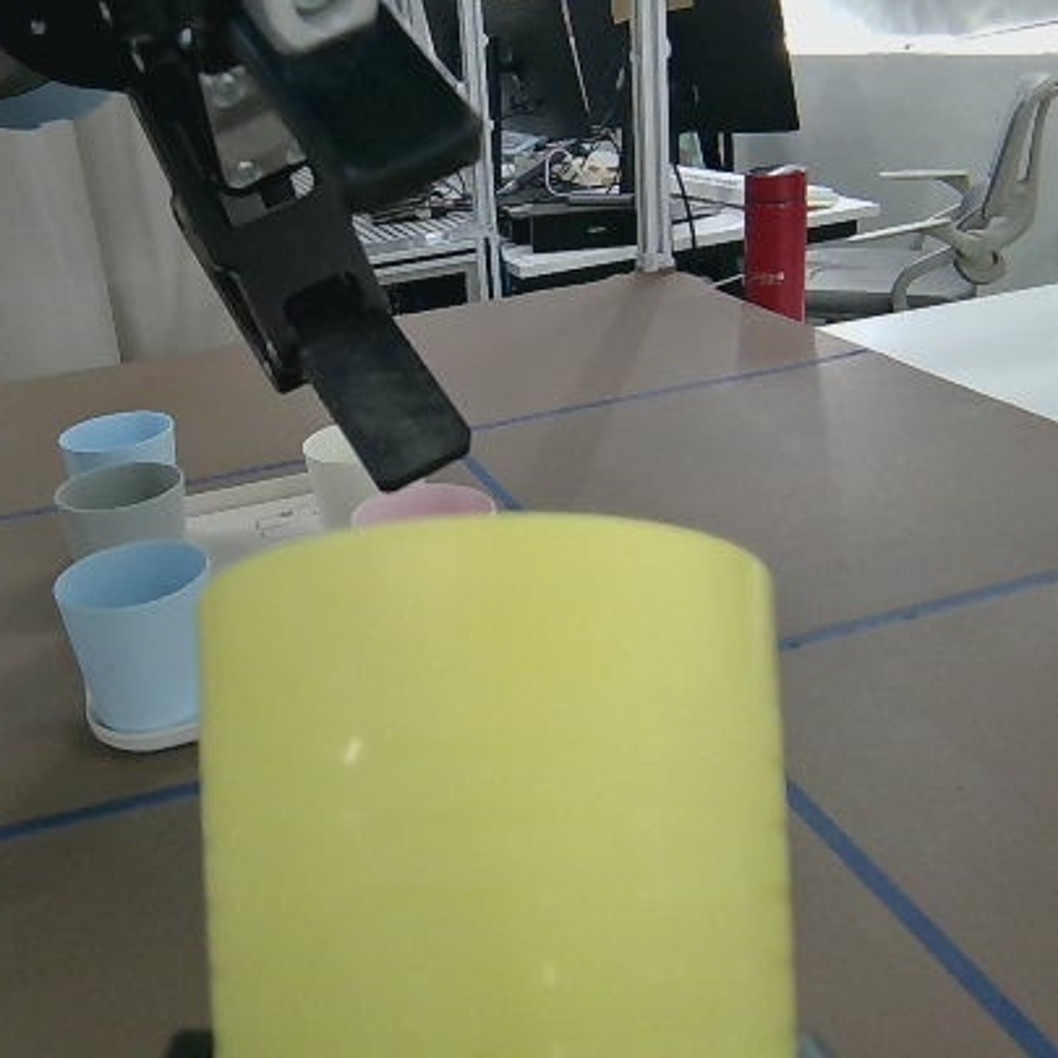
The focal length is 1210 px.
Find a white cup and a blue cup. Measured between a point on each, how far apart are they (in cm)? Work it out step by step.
White cup: pixel (121, 502), depth: about 74.6 cm
Blue cup: pixel (111, 581), depth: about 62.2 cm
Offset across the image: about 3.9 cm
Depth offset = 74.6 - 62.2 = 12.4 cm
Total distance = sqrt(offset across the image^2 + depth offset^2) = sqrt(3.9^2 + 12.4^2) = 13.0 cm
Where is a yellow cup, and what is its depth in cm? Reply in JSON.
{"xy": [495, 803], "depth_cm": 10.8}
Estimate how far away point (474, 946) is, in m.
0.107
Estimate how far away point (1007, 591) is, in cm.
66.0
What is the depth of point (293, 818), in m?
0.116
